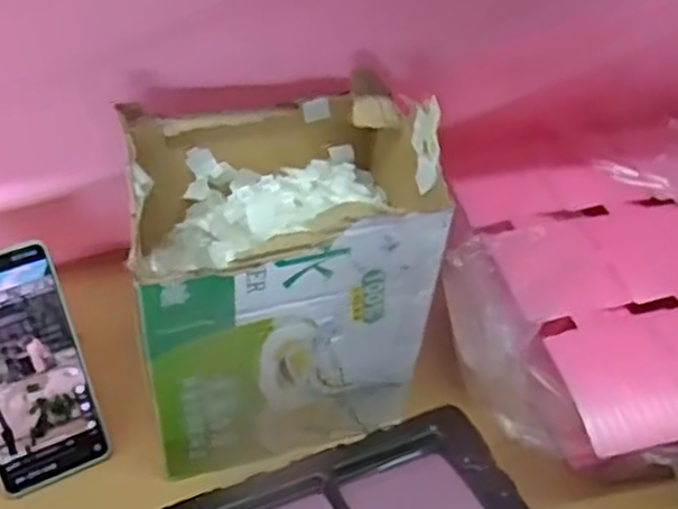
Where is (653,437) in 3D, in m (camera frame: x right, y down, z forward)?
(0.201, 0.118, 0.529)

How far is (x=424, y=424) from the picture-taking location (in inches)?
20.90

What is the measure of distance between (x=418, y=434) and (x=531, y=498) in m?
0.13

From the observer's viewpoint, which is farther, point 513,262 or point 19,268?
point 513,262

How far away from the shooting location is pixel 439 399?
24.59 inches

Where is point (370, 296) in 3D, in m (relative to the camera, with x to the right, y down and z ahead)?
(0.019, 0.026, 0.501)

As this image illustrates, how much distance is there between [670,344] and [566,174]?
0.18 metres

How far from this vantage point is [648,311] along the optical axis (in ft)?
1.98

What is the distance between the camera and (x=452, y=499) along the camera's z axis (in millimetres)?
495

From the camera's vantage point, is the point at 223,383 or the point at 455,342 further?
the point at 455,342

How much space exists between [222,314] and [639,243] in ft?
1.13

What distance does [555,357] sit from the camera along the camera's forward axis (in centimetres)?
56.3

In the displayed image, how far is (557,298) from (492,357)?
0.211ft

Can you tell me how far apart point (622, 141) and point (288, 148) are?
34.2 cm

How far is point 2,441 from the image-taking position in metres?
0.54

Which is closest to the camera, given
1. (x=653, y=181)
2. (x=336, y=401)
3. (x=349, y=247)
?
(x=349, y=247)

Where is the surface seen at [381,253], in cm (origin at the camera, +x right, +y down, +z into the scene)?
(2.5, 0.0, 47.7)

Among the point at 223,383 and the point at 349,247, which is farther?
the point at 223,383

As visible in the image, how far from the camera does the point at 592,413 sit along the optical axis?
0.53 m

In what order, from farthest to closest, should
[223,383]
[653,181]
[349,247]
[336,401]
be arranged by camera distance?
[653,181]
[336,401]
[223,383]
[349,247]

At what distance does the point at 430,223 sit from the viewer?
47.0 cm

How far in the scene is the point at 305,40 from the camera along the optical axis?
82.2cm

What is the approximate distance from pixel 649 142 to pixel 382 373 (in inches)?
13.52
